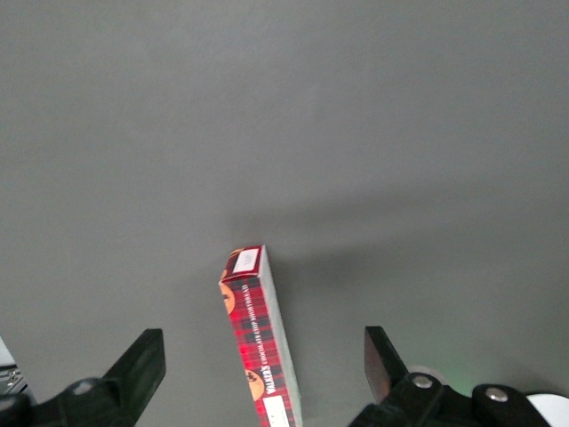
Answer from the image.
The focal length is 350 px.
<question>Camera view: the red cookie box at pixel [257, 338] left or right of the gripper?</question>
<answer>Left, that's it.</answer>
